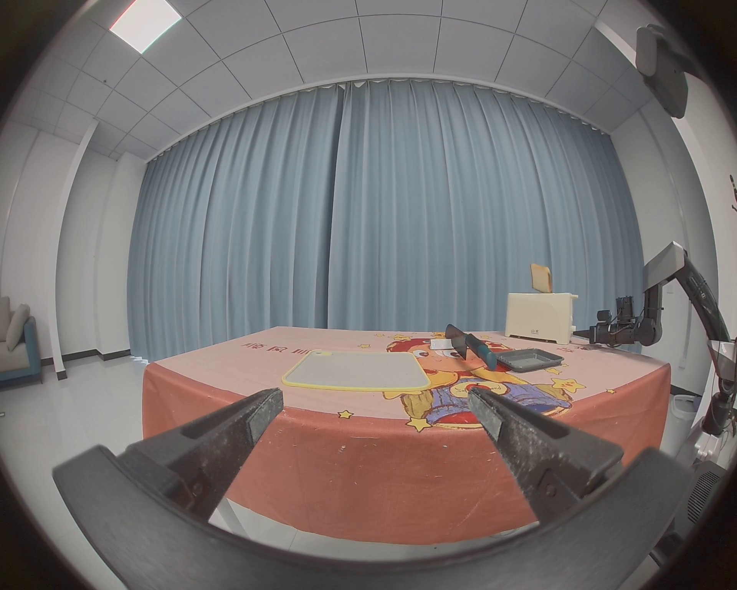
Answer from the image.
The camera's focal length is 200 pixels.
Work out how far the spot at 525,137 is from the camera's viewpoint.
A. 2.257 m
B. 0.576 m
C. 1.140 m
C.
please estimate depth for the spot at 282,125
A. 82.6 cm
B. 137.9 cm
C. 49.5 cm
B.
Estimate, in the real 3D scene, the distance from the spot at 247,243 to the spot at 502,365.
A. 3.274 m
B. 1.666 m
B.
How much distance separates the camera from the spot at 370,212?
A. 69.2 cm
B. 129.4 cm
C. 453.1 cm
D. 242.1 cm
B.
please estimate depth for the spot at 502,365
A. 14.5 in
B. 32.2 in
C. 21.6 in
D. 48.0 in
A.
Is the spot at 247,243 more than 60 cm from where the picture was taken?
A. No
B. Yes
B.
